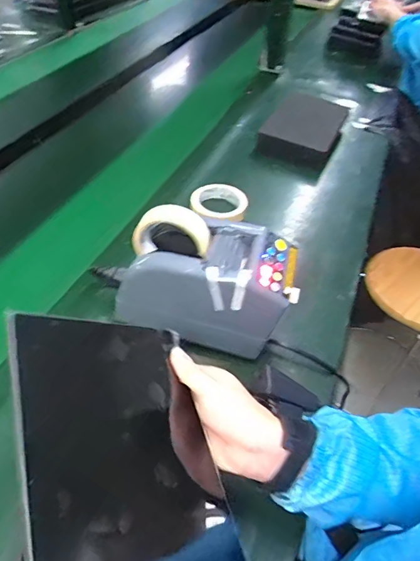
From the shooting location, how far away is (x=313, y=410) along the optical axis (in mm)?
418

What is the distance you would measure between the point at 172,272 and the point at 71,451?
23.7cm

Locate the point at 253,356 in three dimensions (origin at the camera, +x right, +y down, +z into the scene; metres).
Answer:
(0.056, 0.098, 0.533)

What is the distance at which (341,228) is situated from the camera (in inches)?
29.85

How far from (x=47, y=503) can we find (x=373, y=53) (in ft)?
4.862

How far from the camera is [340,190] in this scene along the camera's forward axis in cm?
81.0

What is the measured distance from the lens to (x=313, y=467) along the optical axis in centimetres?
35.7

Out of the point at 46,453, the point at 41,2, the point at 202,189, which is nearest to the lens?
the point at 46,453

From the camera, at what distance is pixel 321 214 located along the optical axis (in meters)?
0.751

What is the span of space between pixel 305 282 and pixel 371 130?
1.885 ft

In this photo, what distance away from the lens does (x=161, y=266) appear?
47.2 centimetres

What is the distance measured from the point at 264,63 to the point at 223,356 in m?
0.995

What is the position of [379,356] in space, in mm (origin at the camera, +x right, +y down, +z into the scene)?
(580, 261, 1408)

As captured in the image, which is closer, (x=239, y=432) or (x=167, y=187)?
(x=239, y=432)

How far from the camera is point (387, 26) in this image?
122.3 centimetres

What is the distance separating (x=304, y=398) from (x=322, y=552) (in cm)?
22.9

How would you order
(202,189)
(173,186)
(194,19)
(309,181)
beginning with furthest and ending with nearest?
(194,19) > (173,186) > (309,181) > (202,189)

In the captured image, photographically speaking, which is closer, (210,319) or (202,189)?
(210,319)

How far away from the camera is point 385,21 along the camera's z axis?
1246 mm

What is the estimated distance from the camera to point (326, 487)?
0.357 meters

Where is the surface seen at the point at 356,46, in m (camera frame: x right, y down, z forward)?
(0.491, -0.783, 1.379)

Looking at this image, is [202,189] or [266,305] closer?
[266,305]

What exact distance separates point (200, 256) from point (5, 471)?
1.023ft
